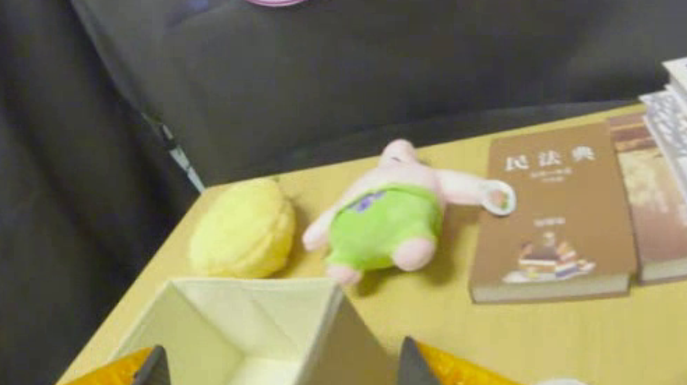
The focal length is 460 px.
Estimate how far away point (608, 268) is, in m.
0.339
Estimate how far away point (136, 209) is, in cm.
100.7
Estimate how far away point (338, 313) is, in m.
0.314
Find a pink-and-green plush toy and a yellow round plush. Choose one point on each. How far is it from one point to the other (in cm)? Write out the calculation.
Pink-and-green plush toy: pixel (377, 225), depth ~ 47.5 cm
Yellow round plush: pixel (240, 243), depth ~ 60.0 cm
Offset across the image ~ 16.2 cm
Depth offset = 60.0 - 47.5 = 12.5 cm
Distance = sqrt(offset across the image**2 + depth offset**2) = sqrt(16.2**2 + 12.5**2) = 20.5 cm
